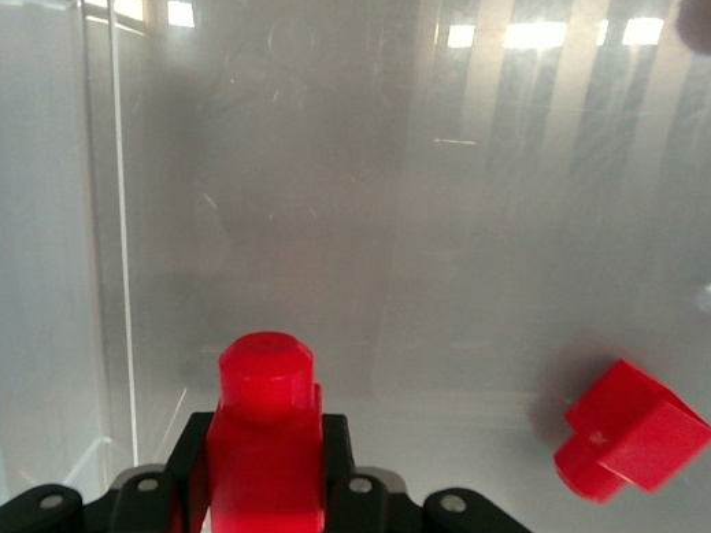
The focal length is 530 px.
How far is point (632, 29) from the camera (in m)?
0.186
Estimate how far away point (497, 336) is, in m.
0.231
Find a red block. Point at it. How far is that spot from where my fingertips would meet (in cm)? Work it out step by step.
Where the fingertips would meet: pixel (266, 465), depth ≈ 16.4 cm
Red block: pixel (265, 444), depth ≈ 13.8 cm
Ahead = object depth - fingertip depth = 13.8 - 16.4 = -2.6 cm
Right of the fingertips ≈ 0.1 cm
Down from the fingertips ≈ -1.5 cm
Straight-line distance = √(ahead² + right² + down²) = √((-2.6)² + 0.1² + (-1.5)²) = 3.0 cm
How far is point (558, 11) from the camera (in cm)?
18.5
